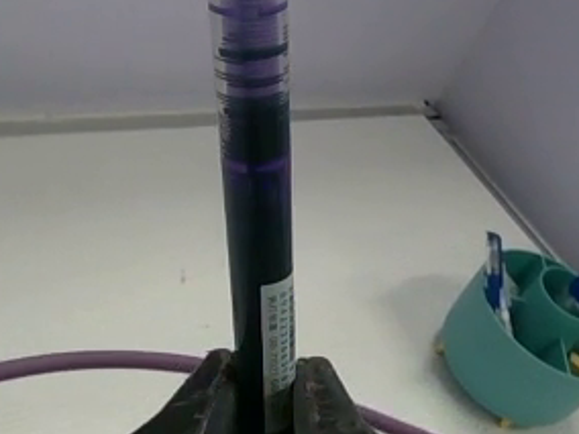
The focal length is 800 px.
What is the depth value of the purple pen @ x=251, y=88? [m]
0.103 m
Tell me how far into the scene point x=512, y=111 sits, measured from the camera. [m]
1.028 m
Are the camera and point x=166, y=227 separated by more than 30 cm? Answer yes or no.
yes
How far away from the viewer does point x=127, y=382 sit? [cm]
58.7 cm
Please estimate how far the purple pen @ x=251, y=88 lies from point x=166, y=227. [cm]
62.7 cm
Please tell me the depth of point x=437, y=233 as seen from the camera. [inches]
34.6 in
